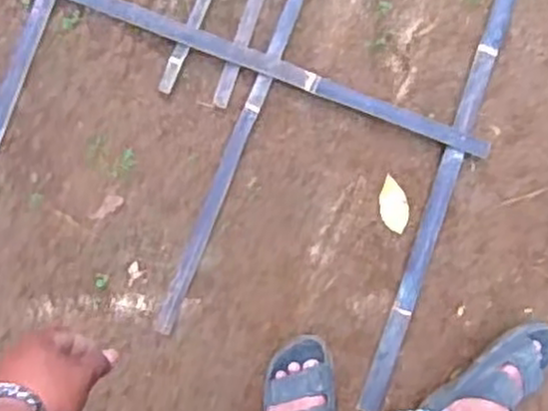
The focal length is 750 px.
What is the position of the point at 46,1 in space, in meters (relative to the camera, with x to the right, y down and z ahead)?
(-0.401, -0.361, 1.374)

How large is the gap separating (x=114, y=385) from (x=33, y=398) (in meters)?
0.785

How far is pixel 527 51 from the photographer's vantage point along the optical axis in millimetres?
1378

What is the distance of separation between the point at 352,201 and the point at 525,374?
1.374 feet

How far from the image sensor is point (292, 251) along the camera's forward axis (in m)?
1.336

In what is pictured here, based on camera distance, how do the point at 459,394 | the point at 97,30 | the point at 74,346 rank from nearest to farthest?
the point at 74,346 < the point at 459,394 < the point at 97,30

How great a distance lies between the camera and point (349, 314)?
4.344 ft

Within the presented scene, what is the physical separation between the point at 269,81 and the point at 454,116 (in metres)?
0.341

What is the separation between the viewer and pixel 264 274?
1.335 meters

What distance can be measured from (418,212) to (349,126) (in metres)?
0.199

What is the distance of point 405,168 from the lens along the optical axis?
1.352 metres

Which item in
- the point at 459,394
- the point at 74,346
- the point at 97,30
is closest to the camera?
the point at 74,346

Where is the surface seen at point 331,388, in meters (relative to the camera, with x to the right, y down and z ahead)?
(0.098, 0.310, 1.260)

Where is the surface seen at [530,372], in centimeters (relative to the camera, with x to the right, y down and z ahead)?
(42.9, 28.0, 122.8)

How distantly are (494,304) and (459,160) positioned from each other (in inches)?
10.49

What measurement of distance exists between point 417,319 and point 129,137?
60.8cm

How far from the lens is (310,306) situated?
1.326 meters

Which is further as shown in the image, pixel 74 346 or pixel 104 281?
pixel 104 281

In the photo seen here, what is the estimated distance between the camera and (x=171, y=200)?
134.7 cm

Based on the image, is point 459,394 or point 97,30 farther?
point 97,30

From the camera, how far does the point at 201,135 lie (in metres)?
1.359

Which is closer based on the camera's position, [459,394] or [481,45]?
[459,394]

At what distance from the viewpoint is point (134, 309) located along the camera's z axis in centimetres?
132.6
